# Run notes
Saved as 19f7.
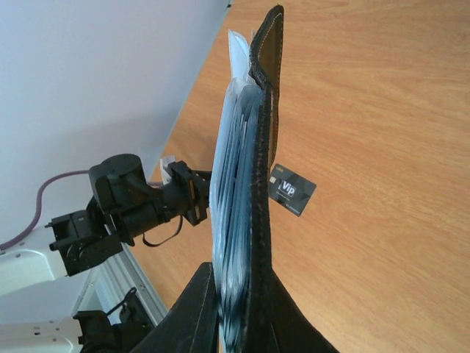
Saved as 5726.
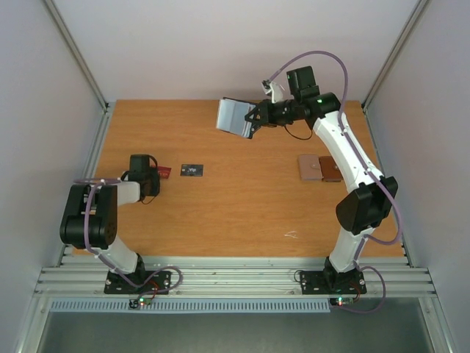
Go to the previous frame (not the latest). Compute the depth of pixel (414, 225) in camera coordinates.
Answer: Pixel (414, 225) sits about 325 mm away.
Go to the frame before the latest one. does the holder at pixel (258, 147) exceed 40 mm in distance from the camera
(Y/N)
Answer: Y
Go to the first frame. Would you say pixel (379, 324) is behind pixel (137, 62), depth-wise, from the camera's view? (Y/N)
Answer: N
